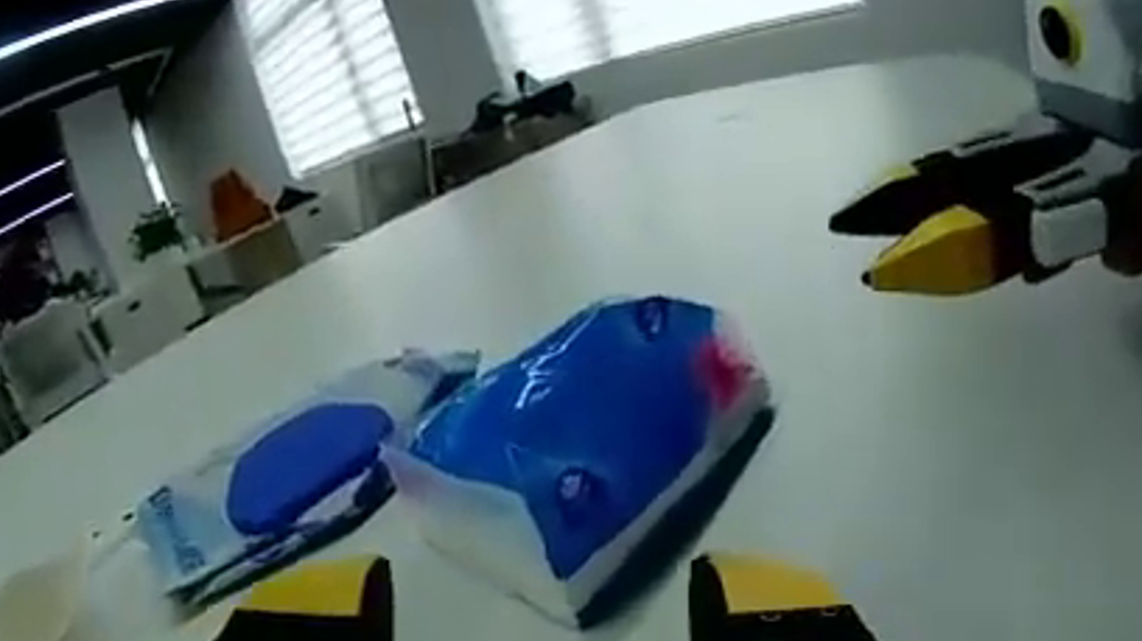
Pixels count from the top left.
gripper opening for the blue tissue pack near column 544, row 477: 8 cm.
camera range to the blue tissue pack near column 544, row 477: 17 cm.
